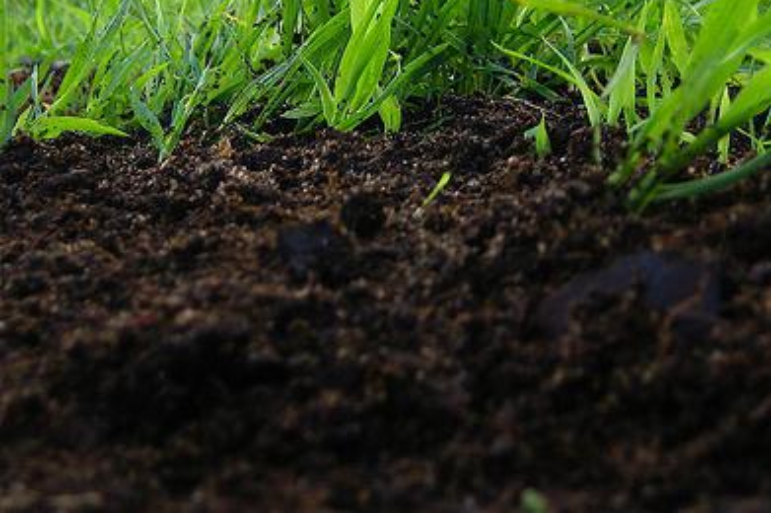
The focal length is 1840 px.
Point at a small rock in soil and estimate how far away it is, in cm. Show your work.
Pixel: (655, 285)
Edges: (543, 300), (718, 283)
Size in the image = √((718 − 543)² + (300 − 283)²) = 176 px
Real size ≈ 4.0 cm
Depth = focal length × real size / size in the image = 1840 × 4.0 / 176 = 41.8 cm
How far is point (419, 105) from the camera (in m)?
0.610
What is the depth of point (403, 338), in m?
0.419
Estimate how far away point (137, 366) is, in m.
0.410
